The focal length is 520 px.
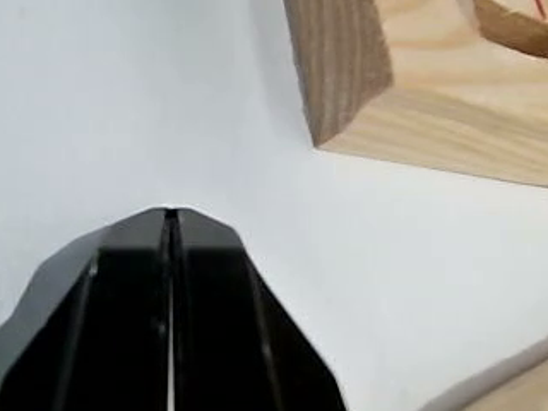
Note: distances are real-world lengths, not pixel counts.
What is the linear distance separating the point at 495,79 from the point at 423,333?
6.2 centimetres

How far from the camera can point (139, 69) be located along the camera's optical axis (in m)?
0.114

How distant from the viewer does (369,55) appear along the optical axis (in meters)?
0.121

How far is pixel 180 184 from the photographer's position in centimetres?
11.0

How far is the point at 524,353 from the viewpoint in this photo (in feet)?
0.487

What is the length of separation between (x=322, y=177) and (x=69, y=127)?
62 millimetres

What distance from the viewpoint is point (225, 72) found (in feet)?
0.416

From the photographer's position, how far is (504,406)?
0.124m

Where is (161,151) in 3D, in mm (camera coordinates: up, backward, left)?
(12, -110, 24)

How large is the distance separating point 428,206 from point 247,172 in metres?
0.054

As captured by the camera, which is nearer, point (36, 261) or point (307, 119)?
point (36, 261)

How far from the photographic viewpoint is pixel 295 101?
13.6 cm

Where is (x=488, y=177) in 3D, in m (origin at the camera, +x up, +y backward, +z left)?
(0.008, -0.164, -0.060)

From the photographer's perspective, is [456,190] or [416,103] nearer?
[416,103]

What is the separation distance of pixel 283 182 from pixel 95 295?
6.3cm

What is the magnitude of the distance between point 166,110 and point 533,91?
90 mm

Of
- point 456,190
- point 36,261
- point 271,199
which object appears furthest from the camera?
point 456,190

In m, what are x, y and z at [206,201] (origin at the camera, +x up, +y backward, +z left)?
(0.001, -0.112, 0.015)

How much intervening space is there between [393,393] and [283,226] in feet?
0.140

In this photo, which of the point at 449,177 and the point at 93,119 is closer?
the point at 93,119

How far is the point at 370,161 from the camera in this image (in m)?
0.142

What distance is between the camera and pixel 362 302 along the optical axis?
0.125 m

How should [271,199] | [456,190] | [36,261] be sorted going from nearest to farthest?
[36,261] → [271,199] → [456,190]
